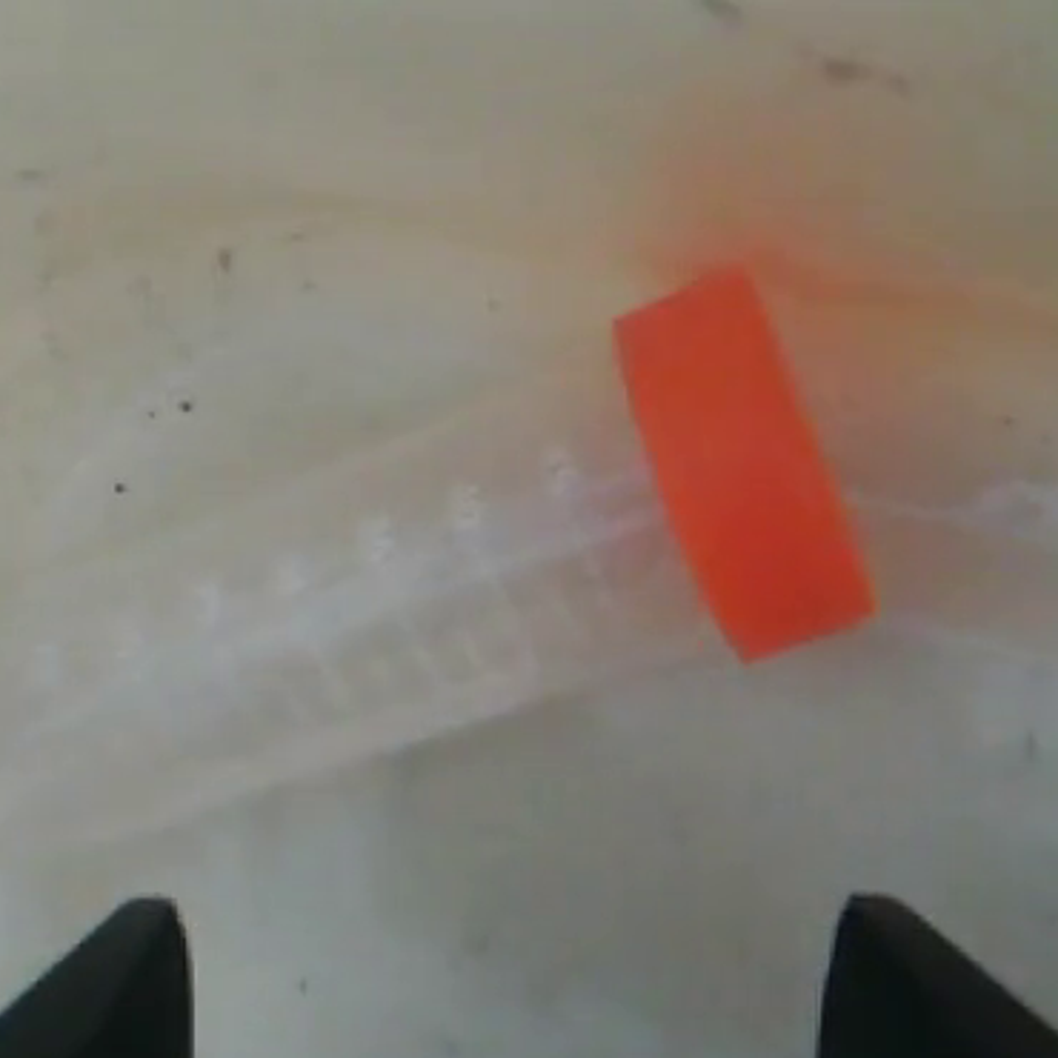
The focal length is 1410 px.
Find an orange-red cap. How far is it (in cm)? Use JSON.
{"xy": [753, 498], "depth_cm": 12.6}
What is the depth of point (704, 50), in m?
0.128
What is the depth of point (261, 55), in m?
0.137
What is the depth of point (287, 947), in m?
0.162
